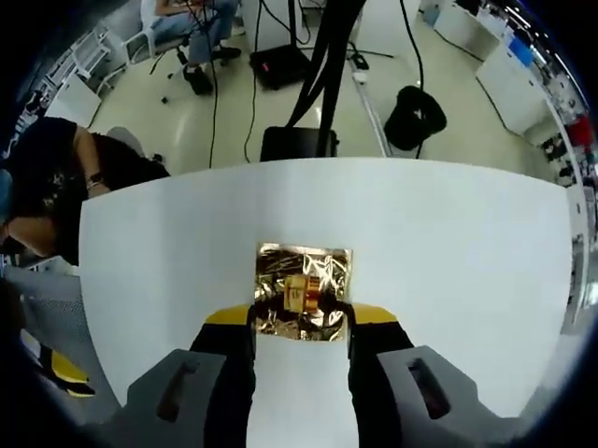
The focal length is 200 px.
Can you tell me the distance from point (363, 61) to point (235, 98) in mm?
1002

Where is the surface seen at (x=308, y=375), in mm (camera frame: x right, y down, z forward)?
(6, 120, 118)

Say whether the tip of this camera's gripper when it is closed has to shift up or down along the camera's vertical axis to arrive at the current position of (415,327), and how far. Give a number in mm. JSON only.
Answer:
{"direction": "down", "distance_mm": 30}

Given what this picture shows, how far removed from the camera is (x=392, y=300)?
127mm

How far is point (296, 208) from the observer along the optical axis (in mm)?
138

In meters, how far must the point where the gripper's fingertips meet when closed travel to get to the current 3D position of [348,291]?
0.02

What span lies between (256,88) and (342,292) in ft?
4.32

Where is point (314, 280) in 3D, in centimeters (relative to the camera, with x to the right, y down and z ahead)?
(0.9, 4.0, 12.9)

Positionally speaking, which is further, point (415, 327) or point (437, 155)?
point (437, 155)

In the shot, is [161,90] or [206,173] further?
[161,90]

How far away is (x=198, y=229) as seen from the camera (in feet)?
0.45

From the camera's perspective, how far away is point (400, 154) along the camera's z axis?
1.00 m

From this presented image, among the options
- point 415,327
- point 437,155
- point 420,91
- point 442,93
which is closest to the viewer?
point 415,327

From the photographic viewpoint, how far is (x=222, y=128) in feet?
3.27

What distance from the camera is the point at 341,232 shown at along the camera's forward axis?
0.443 feet

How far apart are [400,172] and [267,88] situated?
4.052 feet

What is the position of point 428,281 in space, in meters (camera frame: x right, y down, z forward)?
(0.102, 0.048, 0.128)

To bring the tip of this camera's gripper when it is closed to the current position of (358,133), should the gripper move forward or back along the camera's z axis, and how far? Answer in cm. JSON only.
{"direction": "forward", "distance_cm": 88.4}

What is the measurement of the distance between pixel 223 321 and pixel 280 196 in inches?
3.57

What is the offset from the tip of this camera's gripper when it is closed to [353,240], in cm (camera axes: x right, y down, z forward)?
(2.6, -4.2, 0.7)

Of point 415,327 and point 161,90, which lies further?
point 161,90

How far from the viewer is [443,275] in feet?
0.42

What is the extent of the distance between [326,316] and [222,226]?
3.87 inches

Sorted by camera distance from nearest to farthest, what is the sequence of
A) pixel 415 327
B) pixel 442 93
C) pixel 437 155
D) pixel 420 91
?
pixel 415 327 < pixel 420 91 < pixel 437 155 < pixel 442 93

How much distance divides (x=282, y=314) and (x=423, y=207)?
0.443 ft

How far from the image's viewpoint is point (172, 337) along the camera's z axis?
4.80 inches

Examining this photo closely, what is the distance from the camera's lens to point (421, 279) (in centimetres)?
12.9
